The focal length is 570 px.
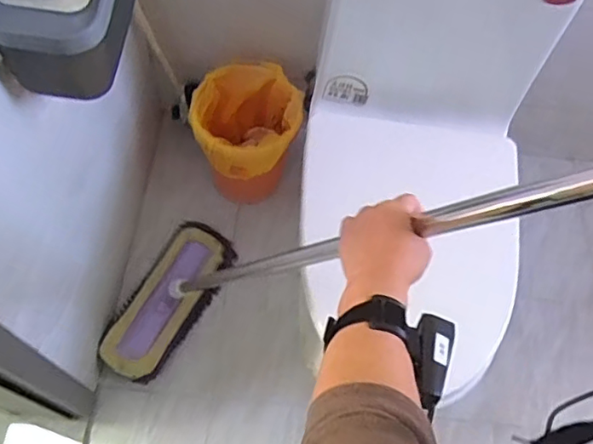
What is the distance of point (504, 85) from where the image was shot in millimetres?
959

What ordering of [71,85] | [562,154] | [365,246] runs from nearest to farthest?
[365,246]
[71,85]
[562,154]

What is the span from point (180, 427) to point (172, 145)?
0.64 meters

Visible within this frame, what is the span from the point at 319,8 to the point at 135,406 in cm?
88.0

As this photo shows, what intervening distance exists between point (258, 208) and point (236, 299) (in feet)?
0.92

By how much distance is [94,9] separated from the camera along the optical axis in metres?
0.61

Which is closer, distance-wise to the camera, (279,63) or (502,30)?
(502,30)

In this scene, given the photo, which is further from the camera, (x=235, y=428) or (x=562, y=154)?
(x=562, y=154)

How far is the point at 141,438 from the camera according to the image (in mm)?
1119

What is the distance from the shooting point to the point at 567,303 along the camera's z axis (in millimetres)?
1332

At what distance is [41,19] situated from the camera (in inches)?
23.31

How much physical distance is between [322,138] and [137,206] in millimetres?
474

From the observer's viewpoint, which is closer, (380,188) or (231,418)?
(380,188)

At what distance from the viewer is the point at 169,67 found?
4.330 feet

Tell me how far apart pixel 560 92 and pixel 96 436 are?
4.202 feet

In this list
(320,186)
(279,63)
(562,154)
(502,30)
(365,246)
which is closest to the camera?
(365,246)

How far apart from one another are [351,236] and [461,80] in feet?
1.80

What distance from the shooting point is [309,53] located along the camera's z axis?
1.24m

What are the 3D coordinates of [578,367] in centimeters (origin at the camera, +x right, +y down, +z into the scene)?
(63.2, 32.7, 126.7)

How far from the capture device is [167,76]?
132.4cm

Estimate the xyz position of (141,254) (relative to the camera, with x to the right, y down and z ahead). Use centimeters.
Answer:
(-35.1, 7.5, 128.5)

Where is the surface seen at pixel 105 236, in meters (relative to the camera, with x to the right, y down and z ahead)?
(-0.387, 0.028, 1.144)

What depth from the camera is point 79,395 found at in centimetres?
101.5
